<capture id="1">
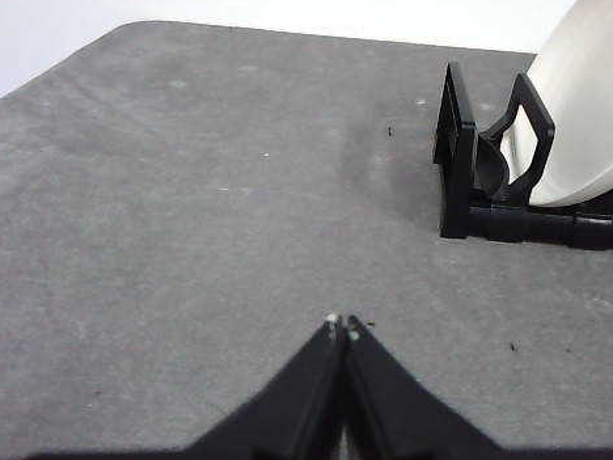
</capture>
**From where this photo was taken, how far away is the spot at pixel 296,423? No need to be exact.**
9 cm.

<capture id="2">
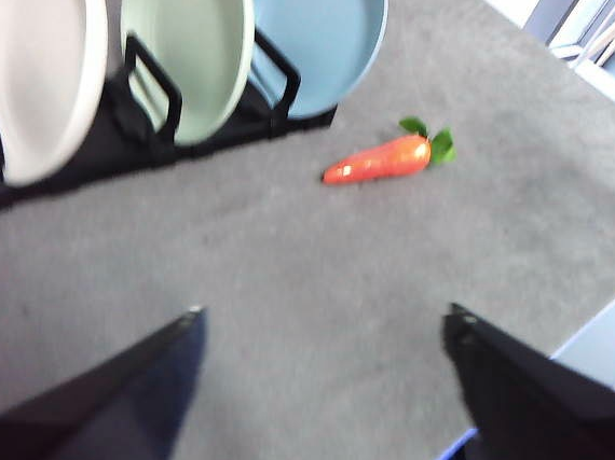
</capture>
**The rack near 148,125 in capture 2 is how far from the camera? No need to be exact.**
50 cm.

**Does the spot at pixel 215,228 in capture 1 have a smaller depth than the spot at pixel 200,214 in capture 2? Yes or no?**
Yes.

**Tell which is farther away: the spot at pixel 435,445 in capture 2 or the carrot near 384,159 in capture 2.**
The carrot near 384,159 in capture 2.

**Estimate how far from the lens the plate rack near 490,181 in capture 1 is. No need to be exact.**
40 cm.

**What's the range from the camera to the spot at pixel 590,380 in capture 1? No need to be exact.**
28 cm.

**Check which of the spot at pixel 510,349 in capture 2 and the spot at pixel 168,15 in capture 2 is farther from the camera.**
The spot at pixel 168,15 in capture 2.

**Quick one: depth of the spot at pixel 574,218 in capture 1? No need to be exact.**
37 cm.

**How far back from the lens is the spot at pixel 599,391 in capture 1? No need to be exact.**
27 cm.

